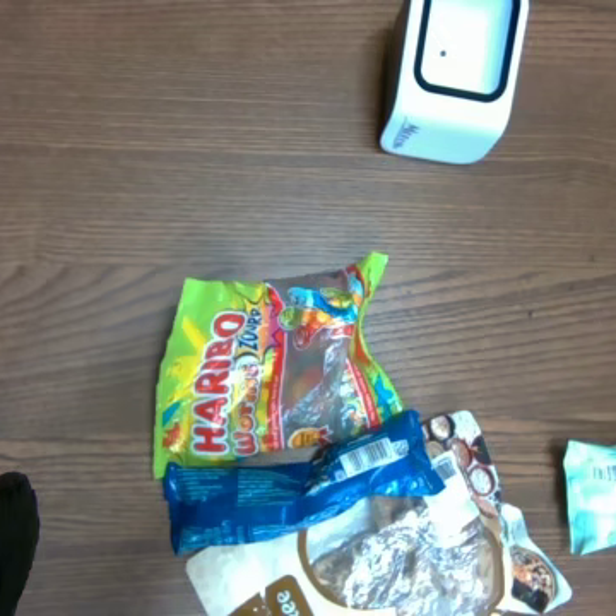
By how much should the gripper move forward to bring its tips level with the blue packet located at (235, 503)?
about 19.8 centimeters

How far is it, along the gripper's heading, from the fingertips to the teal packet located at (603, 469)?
about 26.3 centimeters

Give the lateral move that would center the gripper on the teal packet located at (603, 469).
22.0 centimeters right

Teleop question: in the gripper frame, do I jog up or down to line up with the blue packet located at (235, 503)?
down

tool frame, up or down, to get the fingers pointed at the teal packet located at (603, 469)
down

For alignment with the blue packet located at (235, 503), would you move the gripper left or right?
left

